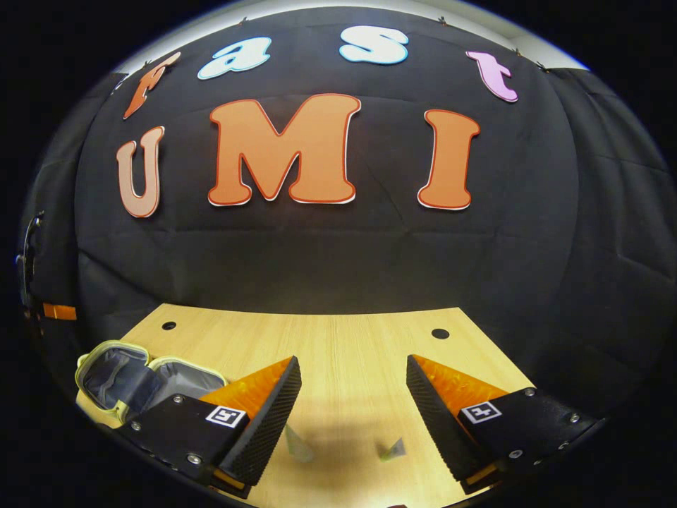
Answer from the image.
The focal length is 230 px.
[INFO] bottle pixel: Not in frame
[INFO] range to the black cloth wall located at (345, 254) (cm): 58
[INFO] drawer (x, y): Drawer not found
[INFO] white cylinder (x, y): Not in this picture
